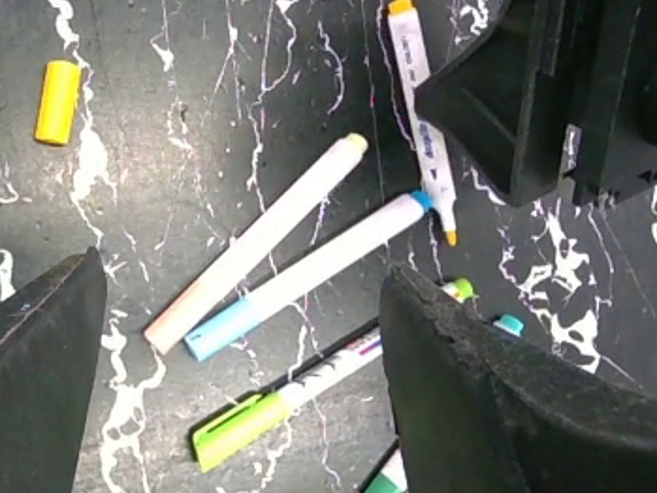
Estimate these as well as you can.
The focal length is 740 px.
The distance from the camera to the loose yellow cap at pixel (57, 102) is 26.4 centimeters.
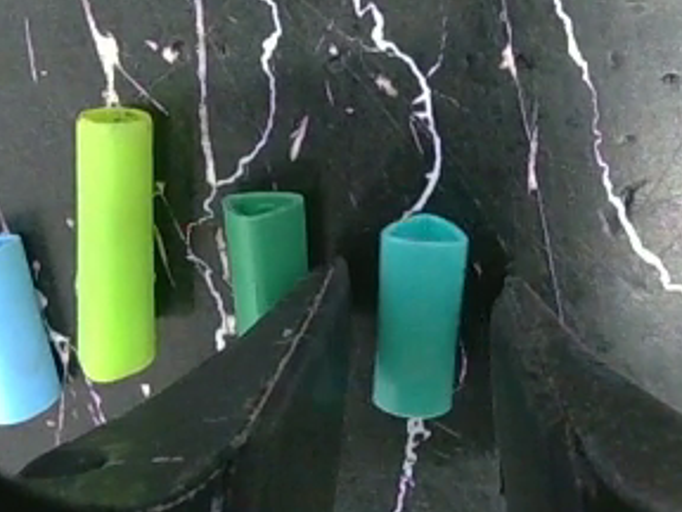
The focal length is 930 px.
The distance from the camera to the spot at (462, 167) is 14.4 centimeters.
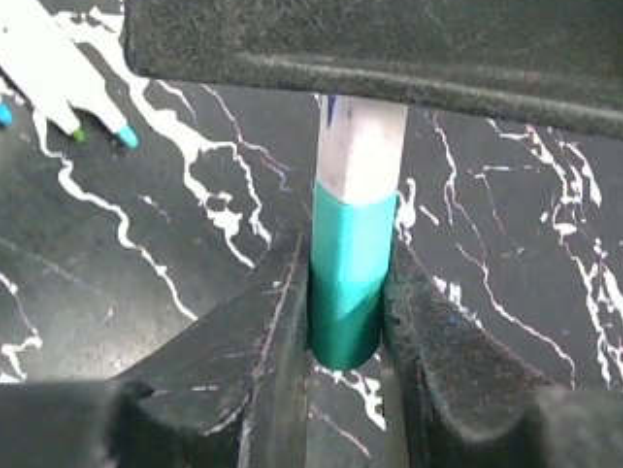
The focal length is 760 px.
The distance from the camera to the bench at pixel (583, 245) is 36.8 centimeters.
